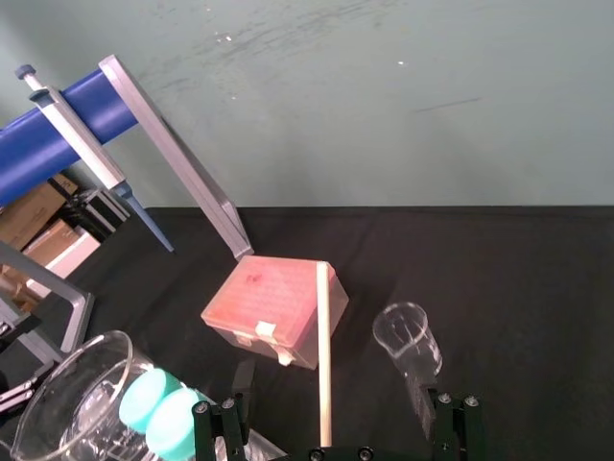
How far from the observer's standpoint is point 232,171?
41.52 inches

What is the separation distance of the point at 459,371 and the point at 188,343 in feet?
0.988

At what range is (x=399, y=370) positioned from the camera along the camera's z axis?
11.19 inches

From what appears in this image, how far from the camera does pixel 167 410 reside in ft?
0.666

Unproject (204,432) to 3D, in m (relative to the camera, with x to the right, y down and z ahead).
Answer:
(-0.040, 0.074, 0.141)

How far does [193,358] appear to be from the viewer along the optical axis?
16.42 inches

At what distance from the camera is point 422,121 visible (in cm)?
66.2

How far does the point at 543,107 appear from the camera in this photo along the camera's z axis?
547 millimetres

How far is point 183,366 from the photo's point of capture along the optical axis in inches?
16.34

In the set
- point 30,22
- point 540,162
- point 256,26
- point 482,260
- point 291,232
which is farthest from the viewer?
point 30,22

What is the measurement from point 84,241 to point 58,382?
152.1 centimetres

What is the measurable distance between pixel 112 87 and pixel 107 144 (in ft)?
3.469

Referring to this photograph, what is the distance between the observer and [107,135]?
0.434 m

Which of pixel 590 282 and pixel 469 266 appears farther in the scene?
pixel 469 266

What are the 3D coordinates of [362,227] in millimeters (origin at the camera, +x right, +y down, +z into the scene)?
(61, -11, 450)

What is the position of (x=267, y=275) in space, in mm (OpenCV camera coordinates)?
(-43, 38, 370)

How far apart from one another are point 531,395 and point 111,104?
1.593ft

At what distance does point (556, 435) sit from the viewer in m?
0.224

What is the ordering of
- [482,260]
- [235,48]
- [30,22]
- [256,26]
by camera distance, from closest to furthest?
[482,260]
[256,26]
[235,48]
[30,22]

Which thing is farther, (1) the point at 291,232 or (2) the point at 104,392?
(1) the point at 291,232

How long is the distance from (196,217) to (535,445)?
23.52 inches

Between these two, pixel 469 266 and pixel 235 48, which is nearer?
pixel 469 266

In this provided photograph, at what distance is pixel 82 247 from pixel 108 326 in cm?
125.5
